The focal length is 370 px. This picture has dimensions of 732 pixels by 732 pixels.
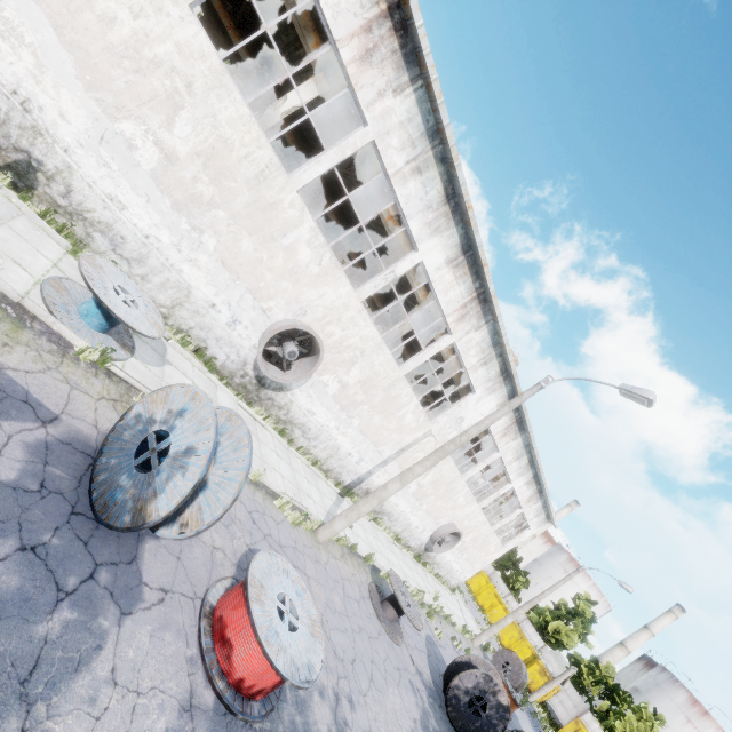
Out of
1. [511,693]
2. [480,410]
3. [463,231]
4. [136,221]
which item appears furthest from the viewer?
[511,693]

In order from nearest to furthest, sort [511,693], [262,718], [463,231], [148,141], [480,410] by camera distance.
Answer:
[262,718] < [148,141] < [463,231] < [480,410] < [511,693]

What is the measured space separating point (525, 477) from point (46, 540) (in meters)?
25.0

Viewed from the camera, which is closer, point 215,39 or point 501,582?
point 215,39

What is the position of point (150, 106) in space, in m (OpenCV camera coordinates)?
(-4.85, -5.83, 8.23)

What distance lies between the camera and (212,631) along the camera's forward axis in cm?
549

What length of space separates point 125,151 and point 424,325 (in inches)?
890

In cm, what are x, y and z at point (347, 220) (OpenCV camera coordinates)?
(-152, -1173, 2944)

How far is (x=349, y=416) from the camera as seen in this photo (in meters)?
15.5

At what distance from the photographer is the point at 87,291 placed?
8125mm

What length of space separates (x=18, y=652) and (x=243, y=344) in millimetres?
9281

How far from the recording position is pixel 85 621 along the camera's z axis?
4074mm

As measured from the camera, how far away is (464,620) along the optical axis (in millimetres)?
26844

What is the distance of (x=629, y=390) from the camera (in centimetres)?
1022

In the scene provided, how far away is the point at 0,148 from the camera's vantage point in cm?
772

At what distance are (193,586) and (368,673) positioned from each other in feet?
19.9

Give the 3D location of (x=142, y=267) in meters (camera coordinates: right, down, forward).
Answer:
(-5.99, -2.65, 9.81)

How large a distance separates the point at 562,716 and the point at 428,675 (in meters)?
38.4

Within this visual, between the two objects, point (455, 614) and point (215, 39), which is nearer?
point (215, 39)

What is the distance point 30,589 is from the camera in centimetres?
380

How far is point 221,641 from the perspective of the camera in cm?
537

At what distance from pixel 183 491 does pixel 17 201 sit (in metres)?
7.79

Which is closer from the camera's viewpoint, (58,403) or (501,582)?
(58,403)
